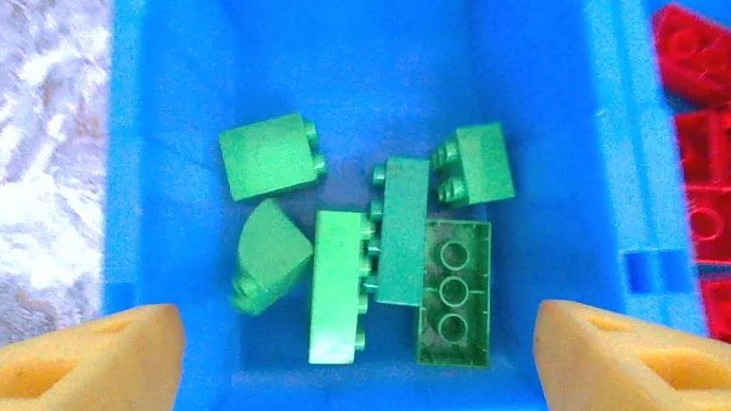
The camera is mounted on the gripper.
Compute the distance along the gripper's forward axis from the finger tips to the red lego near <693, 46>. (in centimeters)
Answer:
16.7 centimeters
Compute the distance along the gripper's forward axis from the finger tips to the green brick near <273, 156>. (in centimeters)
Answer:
12.0 centimeters
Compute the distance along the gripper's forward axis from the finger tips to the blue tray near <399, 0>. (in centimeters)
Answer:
20.1 centimeters
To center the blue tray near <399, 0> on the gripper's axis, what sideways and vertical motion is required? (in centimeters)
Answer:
2.3 centimeters to the right and 3.3 centimeters up
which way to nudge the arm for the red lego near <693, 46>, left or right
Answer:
right
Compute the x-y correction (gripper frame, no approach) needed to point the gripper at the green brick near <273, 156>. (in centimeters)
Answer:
3.7 centimeters to the left and 2.2 centimeters down
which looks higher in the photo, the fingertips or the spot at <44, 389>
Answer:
the fingertips
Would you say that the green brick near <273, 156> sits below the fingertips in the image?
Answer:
no
